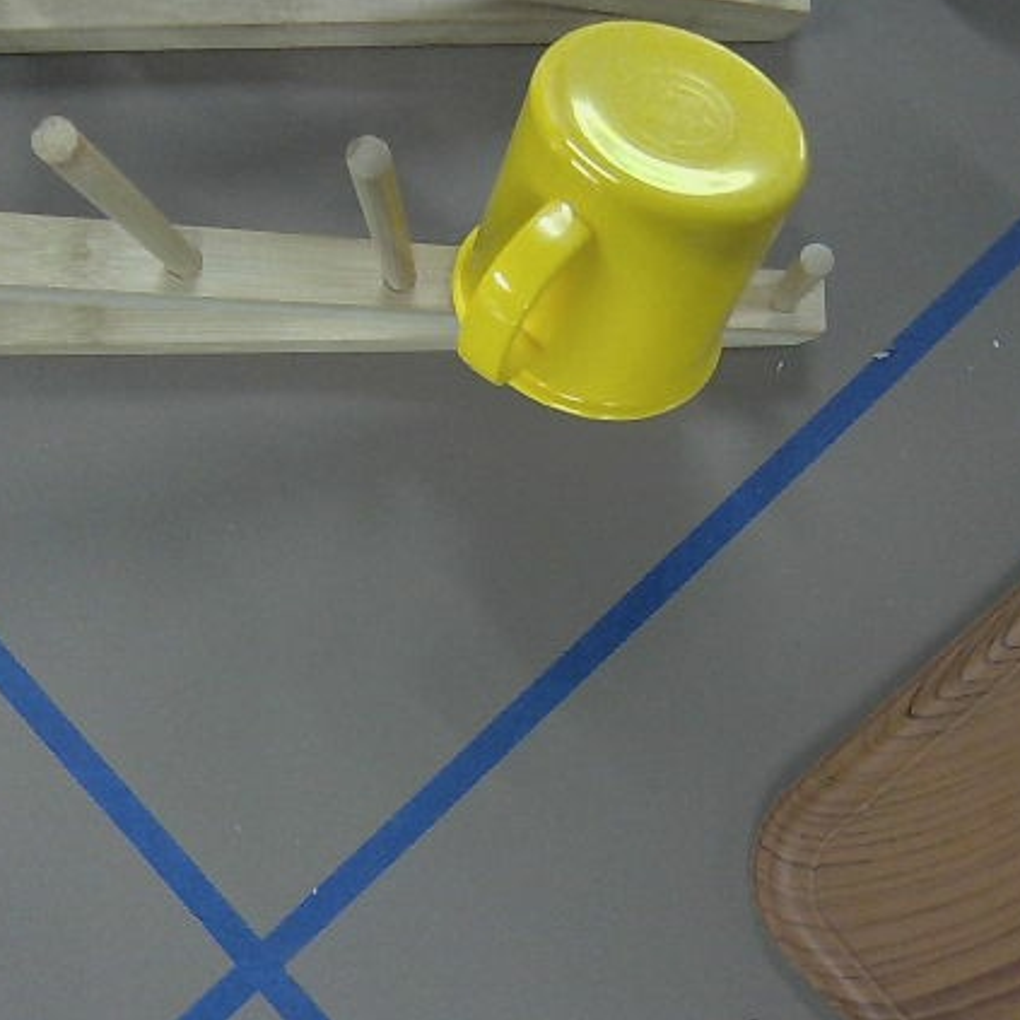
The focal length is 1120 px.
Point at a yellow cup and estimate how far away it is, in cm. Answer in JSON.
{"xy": [652, 179], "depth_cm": 23.6}
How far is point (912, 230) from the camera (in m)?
0.351
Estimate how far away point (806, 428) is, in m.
0.345
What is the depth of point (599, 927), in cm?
32.8
